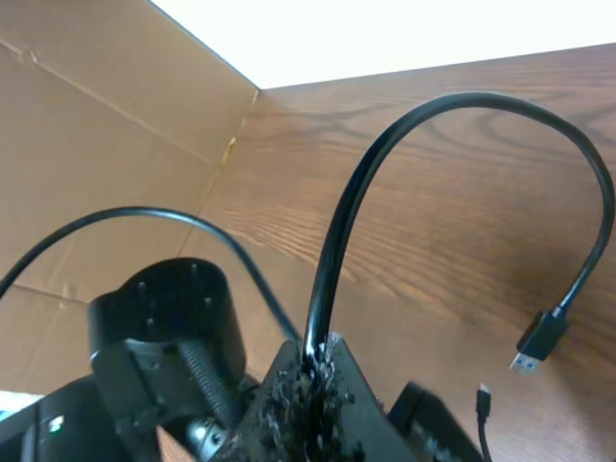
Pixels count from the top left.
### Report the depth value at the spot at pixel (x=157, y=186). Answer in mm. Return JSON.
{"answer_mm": 899}

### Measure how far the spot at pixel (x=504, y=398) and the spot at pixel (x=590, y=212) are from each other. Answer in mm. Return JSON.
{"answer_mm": 201}

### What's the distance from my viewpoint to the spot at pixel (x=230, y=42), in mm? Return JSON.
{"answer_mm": 840}

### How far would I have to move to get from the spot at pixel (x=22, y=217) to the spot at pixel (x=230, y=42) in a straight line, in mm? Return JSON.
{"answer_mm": 521}

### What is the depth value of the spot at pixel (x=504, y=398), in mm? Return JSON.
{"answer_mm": 399}

